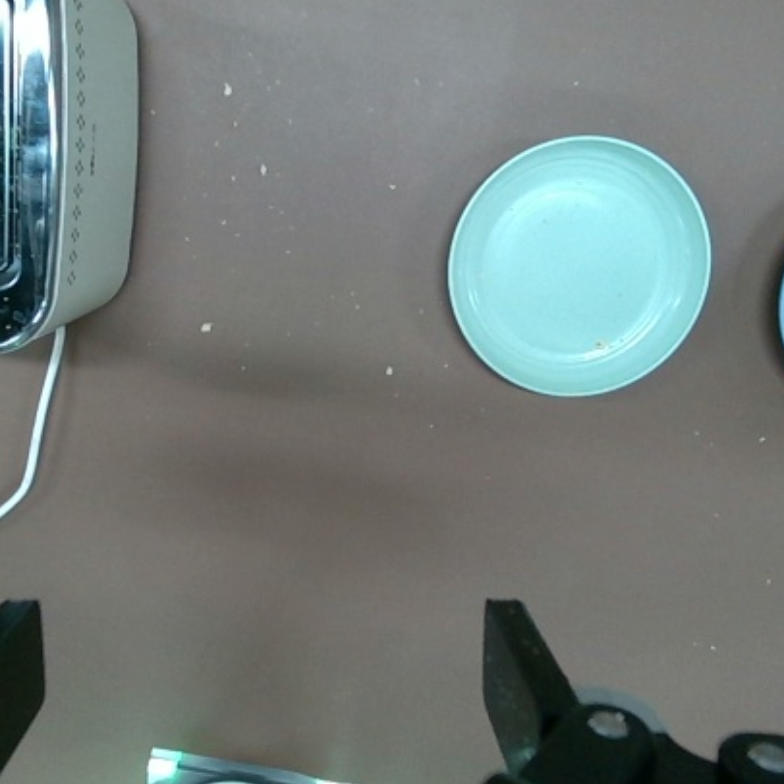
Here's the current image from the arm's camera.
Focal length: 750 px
Project the fingertip-to-toaster vector onto the approach axis: how long is it, in cm? No need to be exact. Leave out the unit. 25
Tell me the horizontal and vertical moves to align the end effector with the toaster. Report lengths in cm. No need to be exact. 15 to the left, then 19 up
